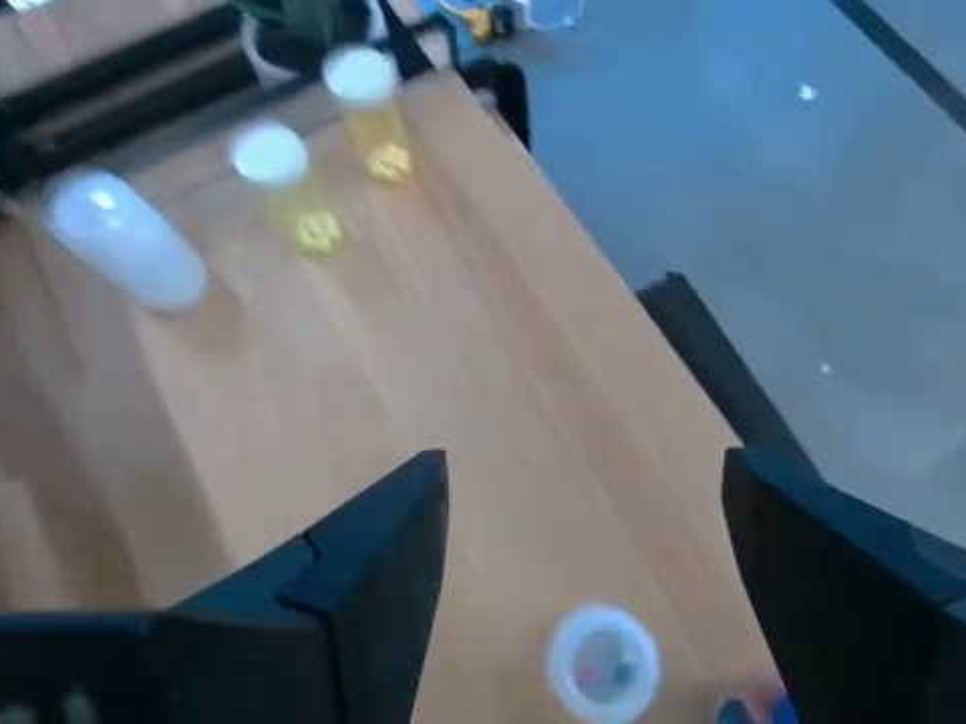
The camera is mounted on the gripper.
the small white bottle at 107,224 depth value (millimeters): 244
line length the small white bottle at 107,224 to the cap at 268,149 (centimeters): 6.7
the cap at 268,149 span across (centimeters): 3.0
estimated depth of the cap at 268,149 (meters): 0.248
